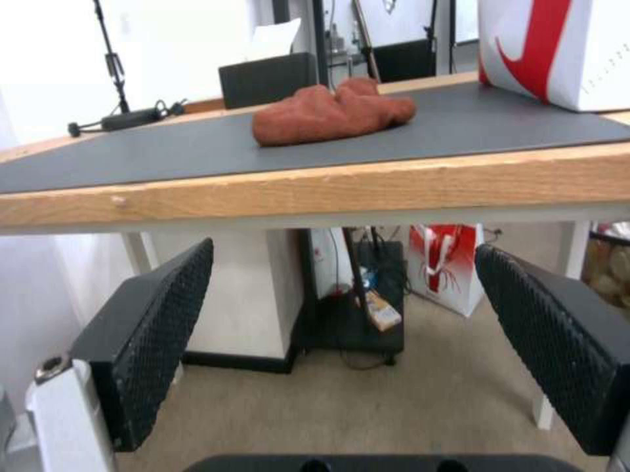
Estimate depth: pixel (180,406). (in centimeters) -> Along the camera's viewing axis, pixel (180,406) is 116.0 cm out.
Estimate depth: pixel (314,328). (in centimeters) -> Along the camera's viewing axis, pixel (314,328) is 124.1 cm out.
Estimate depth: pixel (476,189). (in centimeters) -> Along the camera's viewing axis, pixel (476,189) is 19.7 cm out.
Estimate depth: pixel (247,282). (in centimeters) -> Along the camera's viewing axis, pixel (247,282) is 112.1 cm out.
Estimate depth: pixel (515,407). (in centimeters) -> Along the camera's viewing axis, pixel (515,407) is 94.4 cm out.
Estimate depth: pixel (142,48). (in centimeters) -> Along the camera's viewing axis, pixel (142,48) is 96.1 cm out.
